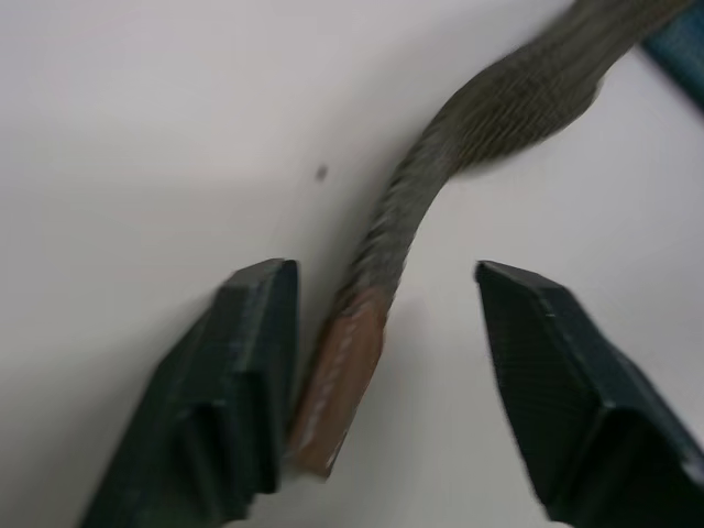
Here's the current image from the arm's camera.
**Question:** The spot at pixel <111, 334> or the spot at pixel <301, 182>, which one's closer? Answer in JSON.
**Answer:** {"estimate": "spot at pixel <111, 334>"}

**Question:** The spot at pixel <493, 348> or the spot at pixel <613, 54>, which one's closer? Answer in JSON.
**Answer:** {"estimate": "spot at pixel <493, 348>"}

**Question:** The spot at pixel <67, 384> or the spot at pixel <272, 223>, which one's closer? Answer in JSON.
**Answer:** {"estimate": "spot at pixel <67, 384>"}

**Question:** If I drew a straight line from the spot at pixel <327, 164> to the spot at pixel <67, 384>, how long would it be, in centimetres? Answer in JSON.
**Answer:** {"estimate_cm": 7.2}

**Question:** i need the depth for the spot at pixel <327, 164>
(in centimetres) Answer in JSON.
**Answer:** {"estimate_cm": 10.8}

